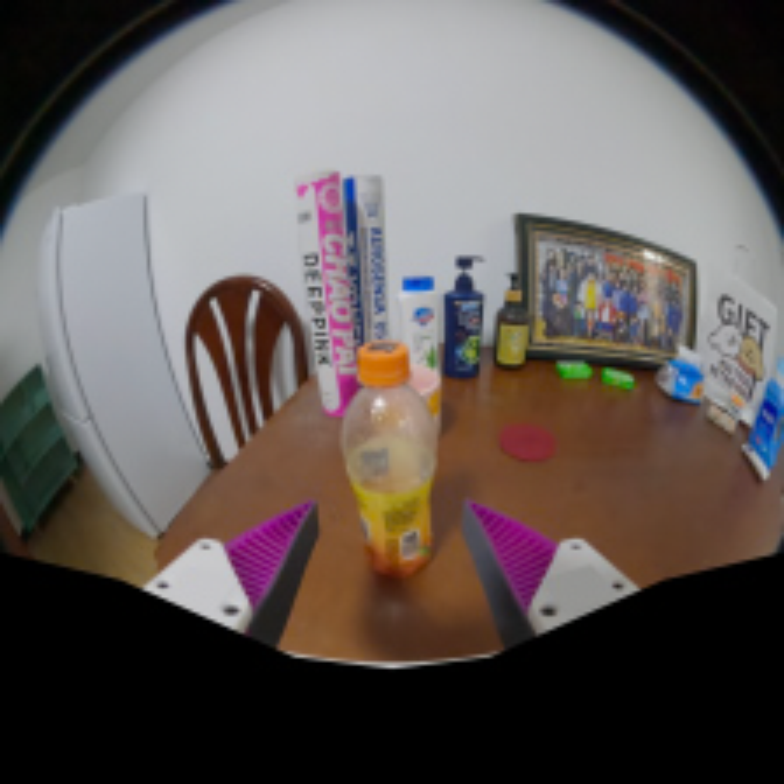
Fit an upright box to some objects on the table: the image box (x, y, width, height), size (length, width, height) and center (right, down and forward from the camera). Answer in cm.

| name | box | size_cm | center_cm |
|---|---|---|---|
| plastic bottle with orange cap | [343, 340, 95, 238] | [5.6, 3.4, 21.1] | [0.2, 7.7, 21.1] |

